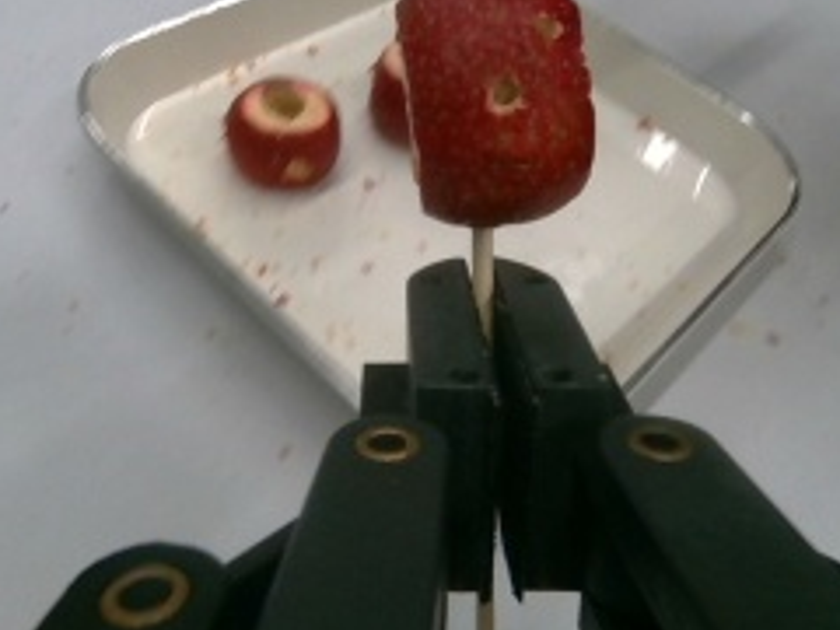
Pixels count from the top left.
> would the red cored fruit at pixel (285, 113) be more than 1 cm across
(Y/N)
Y.
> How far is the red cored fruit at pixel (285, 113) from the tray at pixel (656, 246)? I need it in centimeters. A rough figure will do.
Straight line: 10 cm.
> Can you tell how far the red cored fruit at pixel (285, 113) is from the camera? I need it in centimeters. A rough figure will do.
I'd say 19 cm.
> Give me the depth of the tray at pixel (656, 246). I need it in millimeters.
Roughly 203 mm from the viewpoint.
